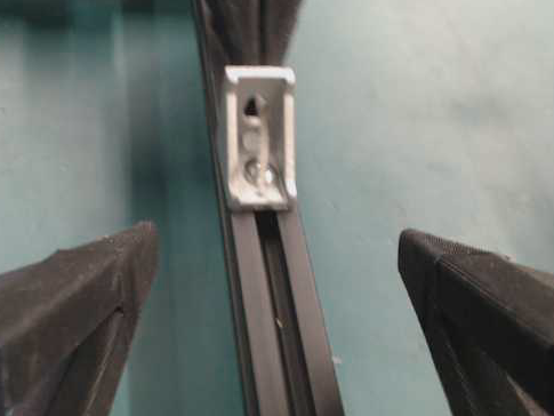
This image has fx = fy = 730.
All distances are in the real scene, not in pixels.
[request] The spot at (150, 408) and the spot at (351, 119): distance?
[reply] About 5.8 inches.
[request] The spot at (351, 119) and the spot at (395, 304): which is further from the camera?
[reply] the spot at (351, 119)
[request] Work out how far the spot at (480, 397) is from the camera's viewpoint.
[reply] The camera is 5.1 inches from the spot at (480, 397).
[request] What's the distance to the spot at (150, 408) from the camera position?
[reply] 7.6 inches or so.
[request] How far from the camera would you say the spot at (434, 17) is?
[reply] Approximately 14.0 inches.
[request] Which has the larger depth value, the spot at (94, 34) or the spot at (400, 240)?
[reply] Farther: the spot at (94, 34)
